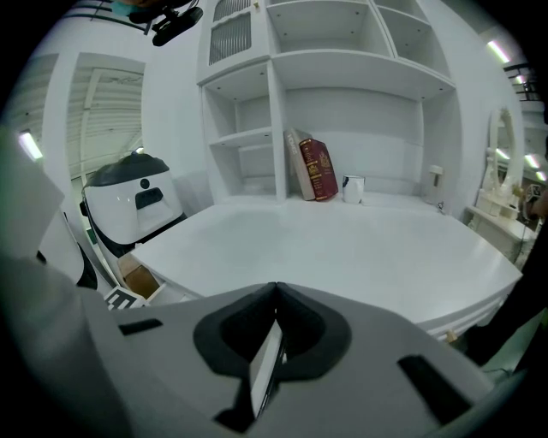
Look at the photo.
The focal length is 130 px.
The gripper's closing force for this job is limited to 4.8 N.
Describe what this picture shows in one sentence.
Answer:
A wide-angle view over a gripper shows a white desk with a shelving hutch, a couple of books and a small white cup-like object, with a white and black machine off to the left.
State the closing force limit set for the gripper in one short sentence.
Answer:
The gripper's closing force limit is 4.8 N.
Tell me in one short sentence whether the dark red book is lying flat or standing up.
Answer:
The dark red book is standing up at a slight lean.
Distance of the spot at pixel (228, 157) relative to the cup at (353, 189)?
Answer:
Around 0.559 m.
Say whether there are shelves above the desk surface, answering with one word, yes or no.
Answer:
Yes
